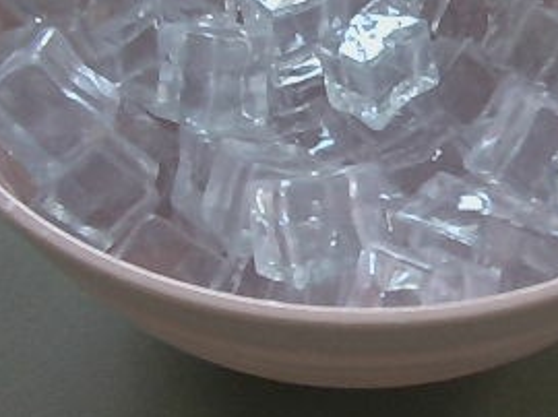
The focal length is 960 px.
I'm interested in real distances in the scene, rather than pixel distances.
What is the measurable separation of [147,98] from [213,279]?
5.0 centimetres

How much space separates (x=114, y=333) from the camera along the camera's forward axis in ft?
0.90

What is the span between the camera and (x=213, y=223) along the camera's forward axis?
22.7 cm

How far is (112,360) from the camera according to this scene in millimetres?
270

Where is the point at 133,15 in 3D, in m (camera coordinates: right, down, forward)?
(-0.037, -0.049, 0.250)

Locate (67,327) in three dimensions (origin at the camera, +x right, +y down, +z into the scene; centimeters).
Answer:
(-5.8, 3.3, 27.7)

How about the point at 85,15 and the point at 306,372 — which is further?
the point at 85,15

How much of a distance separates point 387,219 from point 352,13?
69 millimetres

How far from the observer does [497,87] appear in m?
0.25

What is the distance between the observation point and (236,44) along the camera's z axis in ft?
0.78

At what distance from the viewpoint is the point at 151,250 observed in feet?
0.73

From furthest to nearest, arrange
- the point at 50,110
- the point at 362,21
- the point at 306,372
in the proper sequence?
the point at 362,21 → the point at 50,110 → the point at 306,372

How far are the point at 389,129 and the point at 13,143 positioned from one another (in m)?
0.09

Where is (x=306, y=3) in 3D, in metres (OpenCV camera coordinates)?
(0.007, -0.053, 0.247)

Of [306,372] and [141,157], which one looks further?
[141,157]

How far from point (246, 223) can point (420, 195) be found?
0.04 meters

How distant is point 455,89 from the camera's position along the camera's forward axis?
25.7 cm

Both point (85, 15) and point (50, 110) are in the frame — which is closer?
point (50, 110)

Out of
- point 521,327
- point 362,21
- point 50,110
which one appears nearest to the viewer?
point 521,327

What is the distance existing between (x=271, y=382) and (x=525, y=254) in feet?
0.30

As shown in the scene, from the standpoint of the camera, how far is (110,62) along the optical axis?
24.4 cm

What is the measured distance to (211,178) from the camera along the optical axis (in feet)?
0.76

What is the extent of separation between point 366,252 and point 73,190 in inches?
2.75
